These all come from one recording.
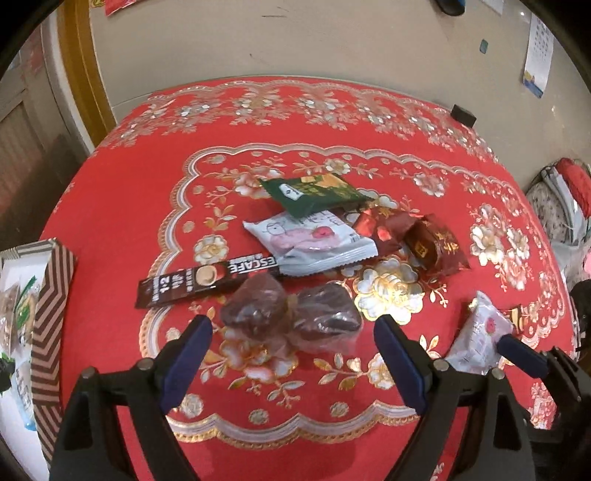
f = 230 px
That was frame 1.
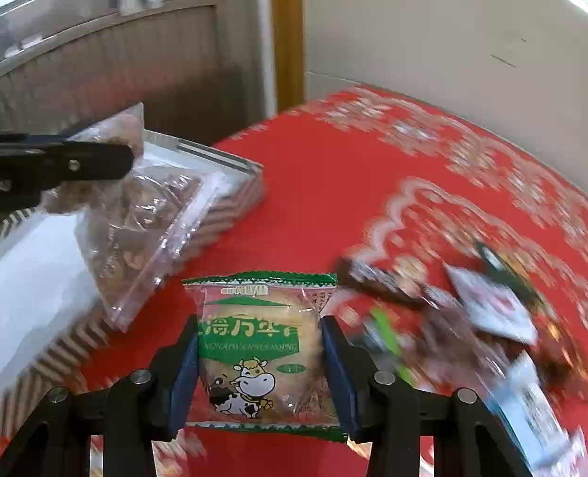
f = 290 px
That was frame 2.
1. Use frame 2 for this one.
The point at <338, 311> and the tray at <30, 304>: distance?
Approx. 0.273 m.
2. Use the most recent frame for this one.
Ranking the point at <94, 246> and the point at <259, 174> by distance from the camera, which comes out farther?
The point at <259, 174>.
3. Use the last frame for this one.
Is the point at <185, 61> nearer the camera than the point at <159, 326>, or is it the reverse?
The point at <159, 326>.
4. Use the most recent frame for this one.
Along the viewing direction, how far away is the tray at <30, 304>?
Approx. 0.178 m.
